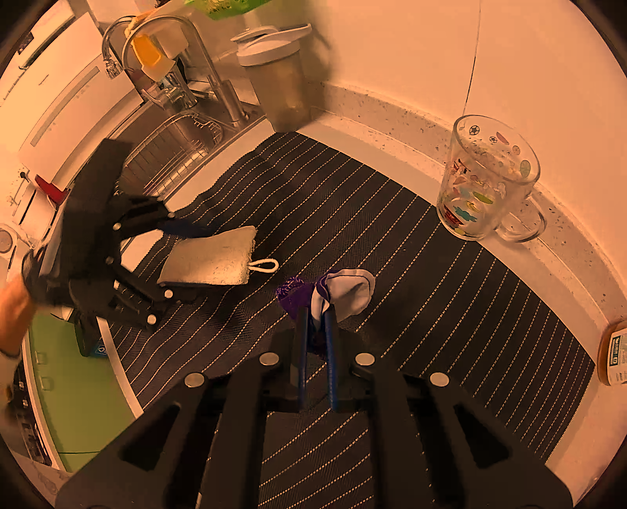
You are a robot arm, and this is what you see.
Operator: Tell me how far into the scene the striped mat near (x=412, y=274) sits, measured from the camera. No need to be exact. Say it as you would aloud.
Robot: Twenty-three centimetres
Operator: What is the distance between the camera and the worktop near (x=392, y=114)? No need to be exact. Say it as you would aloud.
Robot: Twenty-seven centimetres
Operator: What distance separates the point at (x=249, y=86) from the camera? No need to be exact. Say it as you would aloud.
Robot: Forty-four centimetres
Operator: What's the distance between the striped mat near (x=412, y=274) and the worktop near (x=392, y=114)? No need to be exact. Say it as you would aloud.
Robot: Twenty-one centimetres
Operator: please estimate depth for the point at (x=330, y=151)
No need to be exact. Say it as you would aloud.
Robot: Thirty-one centimetres
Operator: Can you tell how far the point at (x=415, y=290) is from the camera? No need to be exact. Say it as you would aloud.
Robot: Twenty-two centimetres
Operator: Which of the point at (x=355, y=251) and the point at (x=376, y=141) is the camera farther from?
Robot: The point at (x=376, y=141)
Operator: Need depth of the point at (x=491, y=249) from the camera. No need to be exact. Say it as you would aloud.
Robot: Twenty-two centimetres
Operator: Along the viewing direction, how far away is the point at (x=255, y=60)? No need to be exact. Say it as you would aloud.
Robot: Twenty-three centimetres
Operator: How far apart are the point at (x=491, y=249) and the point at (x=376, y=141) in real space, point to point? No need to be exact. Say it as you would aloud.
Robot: Twenty-one centimetres
